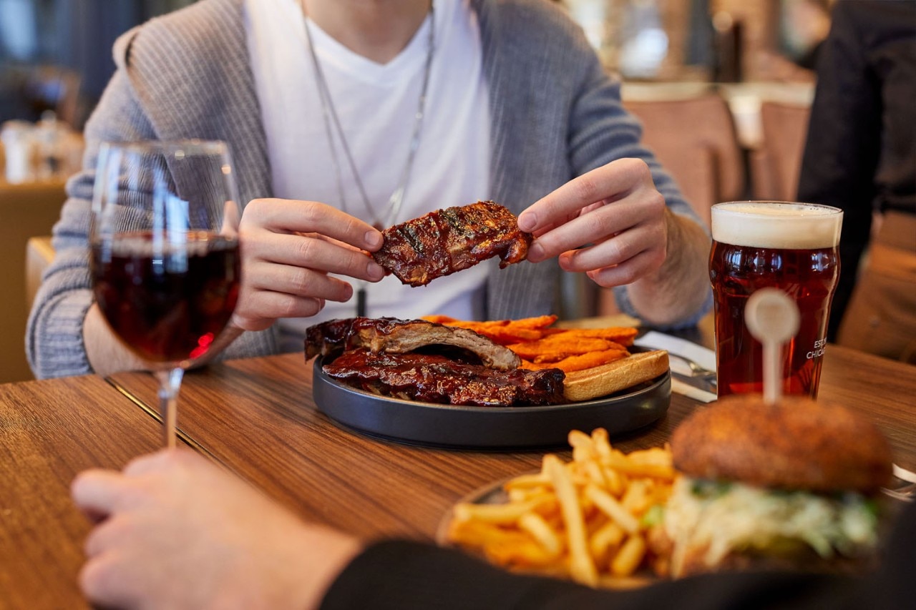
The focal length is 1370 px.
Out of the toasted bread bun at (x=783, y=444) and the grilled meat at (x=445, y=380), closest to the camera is the toasted bread bun.
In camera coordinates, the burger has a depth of 70.8 cm.
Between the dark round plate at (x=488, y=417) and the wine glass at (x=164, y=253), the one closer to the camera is the wine glass.
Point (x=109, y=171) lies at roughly 80.6 cm from the camera.
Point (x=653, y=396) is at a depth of 101.6 cm.
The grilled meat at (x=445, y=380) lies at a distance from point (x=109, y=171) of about 30.3 cm.
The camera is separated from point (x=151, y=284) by 80.6 cm.
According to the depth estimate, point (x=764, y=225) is 99.5 cm from the camera.
